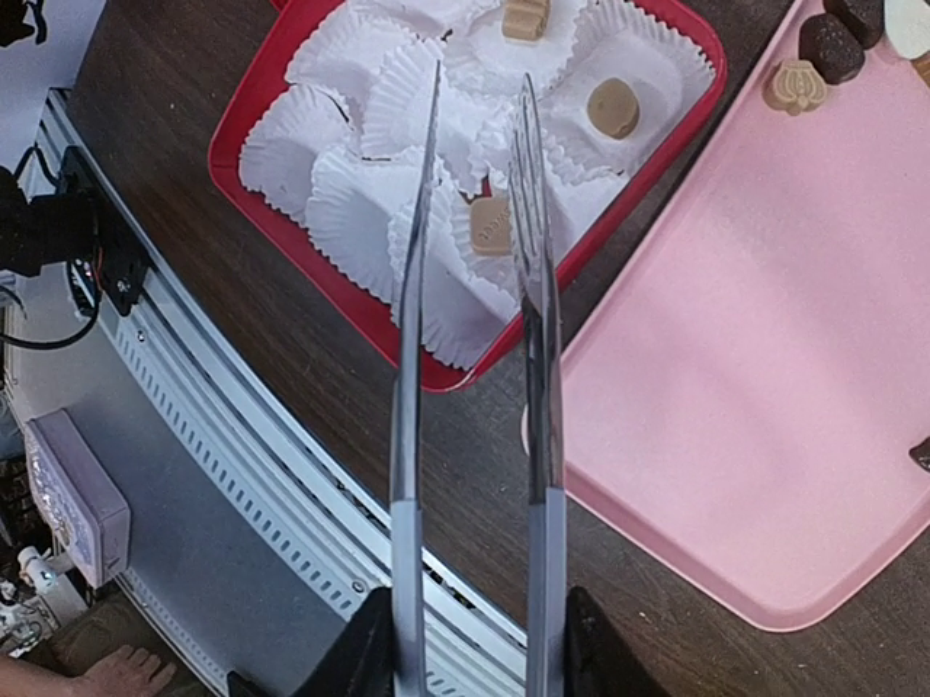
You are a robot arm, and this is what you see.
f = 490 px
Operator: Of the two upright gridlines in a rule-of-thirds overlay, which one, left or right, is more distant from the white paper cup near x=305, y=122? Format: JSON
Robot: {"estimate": "right"}
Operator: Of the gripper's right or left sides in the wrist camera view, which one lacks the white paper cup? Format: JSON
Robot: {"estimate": "right"}
